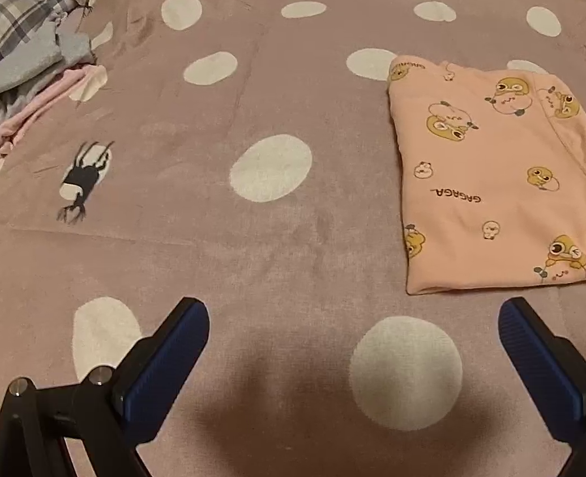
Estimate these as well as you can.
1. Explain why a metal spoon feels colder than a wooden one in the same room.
Metal conducts heat away from your hand faster than wood does.
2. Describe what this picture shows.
A gripper's two dark jaws reach over a dusty-pink fabric with pale spots, where a folded peach cloth with cartoon prints lies at the right and other fabrics are bunched in the upper-left corner.
3. Check whether the dotted bedspread at (x=266, y=172) lies at a greater depth than the folded peach garment at (x=499, y=177). True or false?
true
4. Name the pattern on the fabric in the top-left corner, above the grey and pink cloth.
Plaid
5. distance the folded peach garment at (x=499, y=177) and the dotted bedspread at (x=266, y=172)
about 18.0 cm
6. For pixel (x=512, y=55) and pixel (x=470, y=410), how much farther from the camera is the first?
about 17.8 cm
7. Estimate how far from the lens pixel (x=121, y=292) is.
about 23.2 cm
